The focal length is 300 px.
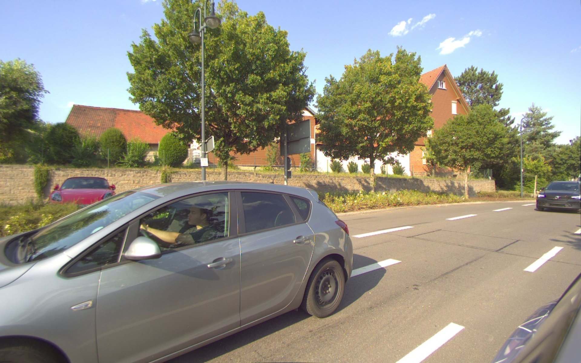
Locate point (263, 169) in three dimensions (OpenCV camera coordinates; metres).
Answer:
(-1.97, -0.69, 25.65)

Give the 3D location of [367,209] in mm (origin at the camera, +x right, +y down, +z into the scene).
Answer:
(3726, 1415, 13915)

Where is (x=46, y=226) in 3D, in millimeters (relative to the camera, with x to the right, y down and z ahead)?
(-2325, 455, 2912)

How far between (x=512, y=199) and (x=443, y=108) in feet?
50.7

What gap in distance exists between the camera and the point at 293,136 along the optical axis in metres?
14.2

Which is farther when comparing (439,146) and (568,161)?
(568,161)

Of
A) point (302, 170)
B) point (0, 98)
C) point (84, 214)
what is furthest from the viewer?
point (302, 170)

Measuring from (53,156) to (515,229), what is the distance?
2392cm

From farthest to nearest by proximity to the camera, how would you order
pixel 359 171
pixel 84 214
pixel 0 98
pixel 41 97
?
1. pixel 359 171
2. pixel 41 97
3. pixel 0 98
4. pixel 84 214

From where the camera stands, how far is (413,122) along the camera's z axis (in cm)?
1622

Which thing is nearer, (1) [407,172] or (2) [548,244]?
(2) [548,244]

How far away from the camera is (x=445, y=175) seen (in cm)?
3527

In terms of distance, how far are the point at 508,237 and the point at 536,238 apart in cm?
83

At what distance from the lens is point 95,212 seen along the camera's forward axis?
2.81 metres

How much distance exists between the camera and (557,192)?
1531 centimetres

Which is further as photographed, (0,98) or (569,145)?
(569,145)

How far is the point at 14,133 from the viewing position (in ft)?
61.9

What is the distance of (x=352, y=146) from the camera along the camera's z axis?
1696 cm

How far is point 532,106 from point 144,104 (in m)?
50.0

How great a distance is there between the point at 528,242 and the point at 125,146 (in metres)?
21.9

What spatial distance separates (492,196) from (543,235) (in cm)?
1847

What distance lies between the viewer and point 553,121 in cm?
4040

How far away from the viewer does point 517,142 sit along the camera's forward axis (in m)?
37.1
